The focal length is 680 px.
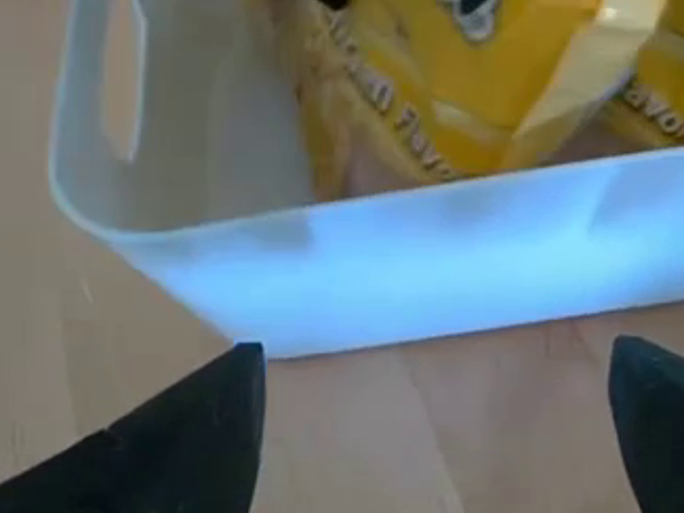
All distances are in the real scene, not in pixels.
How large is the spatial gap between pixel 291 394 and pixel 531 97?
0.11 meters

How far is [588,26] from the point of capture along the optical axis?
0.11 m

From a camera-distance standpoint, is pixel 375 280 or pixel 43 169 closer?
pixel 375 280

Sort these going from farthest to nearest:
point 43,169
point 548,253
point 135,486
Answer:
point 43,169, point 548,253, point 135,486

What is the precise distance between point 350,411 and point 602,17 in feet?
0.39

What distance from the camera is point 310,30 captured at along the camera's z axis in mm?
175

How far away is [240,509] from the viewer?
90 mm

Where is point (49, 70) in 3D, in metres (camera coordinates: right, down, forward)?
(-0.112, -0.071, 0.267)

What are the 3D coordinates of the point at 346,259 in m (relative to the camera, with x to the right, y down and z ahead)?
(0.001, 0.001, 0.133)

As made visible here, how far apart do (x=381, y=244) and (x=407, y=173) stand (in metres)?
0.02

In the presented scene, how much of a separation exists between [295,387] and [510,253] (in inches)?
3.10

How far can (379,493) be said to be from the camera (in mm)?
172

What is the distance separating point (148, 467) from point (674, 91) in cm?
12.0

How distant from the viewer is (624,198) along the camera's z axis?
12.2 cm

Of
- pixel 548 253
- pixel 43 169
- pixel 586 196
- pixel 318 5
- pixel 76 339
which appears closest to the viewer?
pixel 586 196

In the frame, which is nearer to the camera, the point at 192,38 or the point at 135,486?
the point at 135,486

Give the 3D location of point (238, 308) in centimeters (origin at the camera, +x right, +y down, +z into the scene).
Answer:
(-2.2, 1.1, 15.0)

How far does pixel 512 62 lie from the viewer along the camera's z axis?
0.12 meters

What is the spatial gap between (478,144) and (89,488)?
0.299 feet

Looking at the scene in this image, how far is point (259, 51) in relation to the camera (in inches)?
9.44

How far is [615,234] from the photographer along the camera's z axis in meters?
0.14

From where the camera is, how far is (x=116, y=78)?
25.8cm

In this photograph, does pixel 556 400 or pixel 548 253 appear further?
pixel 556 400
